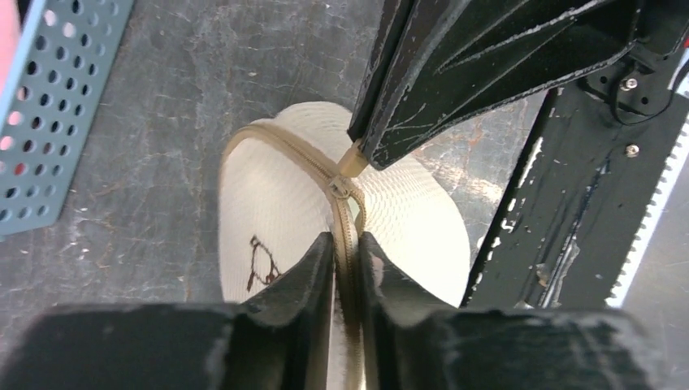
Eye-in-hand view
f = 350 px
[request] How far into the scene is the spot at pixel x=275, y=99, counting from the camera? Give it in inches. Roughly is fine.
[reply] 11
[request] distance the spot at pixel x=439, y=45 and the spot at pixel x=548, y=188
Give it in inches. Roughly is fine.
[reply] 10
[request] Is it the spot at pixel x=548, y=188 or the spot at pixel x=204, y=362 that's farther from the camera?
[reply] spot at pixel x=548, y=188
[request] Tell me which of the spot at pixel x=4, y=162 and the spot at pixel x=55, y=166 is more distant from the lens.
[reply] spot at pixel x=55, y=166
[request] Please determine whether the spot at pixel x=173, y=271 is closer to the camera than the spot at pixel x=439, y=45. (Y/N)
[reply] N
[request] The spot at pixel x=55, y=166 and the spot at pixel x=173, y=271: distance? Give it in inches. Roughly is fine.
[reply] 4
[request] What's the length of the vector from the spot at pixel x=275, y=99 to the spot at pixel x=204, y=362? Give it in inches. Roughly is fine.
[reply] 10
